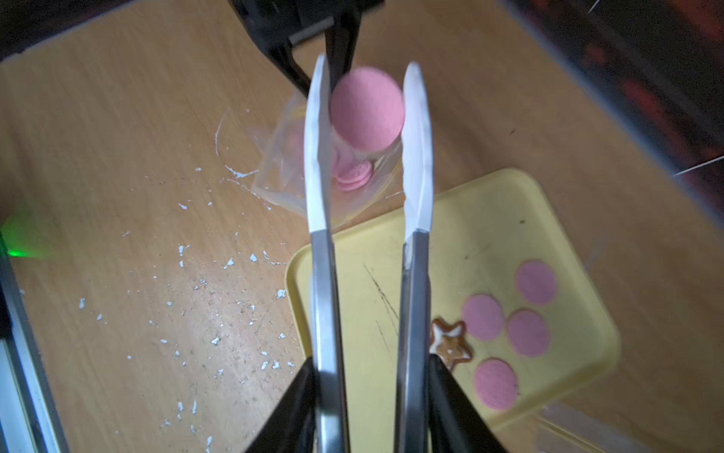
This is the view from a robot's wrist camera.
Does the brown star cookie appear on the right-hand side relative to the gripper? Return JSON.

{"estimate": true}

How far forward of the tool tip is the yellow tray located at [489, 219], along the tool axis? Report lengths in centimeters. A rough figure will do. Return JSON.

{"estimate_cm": 21}

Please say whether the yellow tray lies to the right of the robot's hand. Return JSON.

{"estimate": true}

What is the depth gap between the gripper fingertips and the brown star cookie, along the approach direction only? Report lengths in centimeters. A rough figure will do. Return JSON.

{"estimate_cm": 12}

